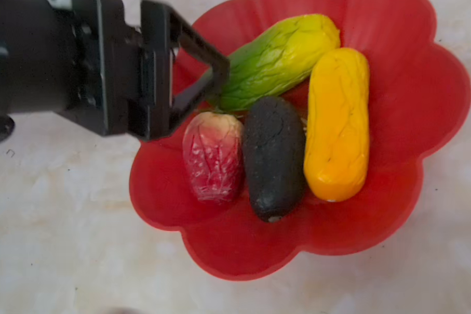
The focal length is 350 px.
Q: Which side edge of the frame is the red flower-shaped fruit bowl seen at [381, 15] closest to: left or right?
A: Right.
Q: The red flower-shaped fruit bowl seen at [381, 15] would end up on which side, right or left, if the picture were turned through 360°?
A: Right.
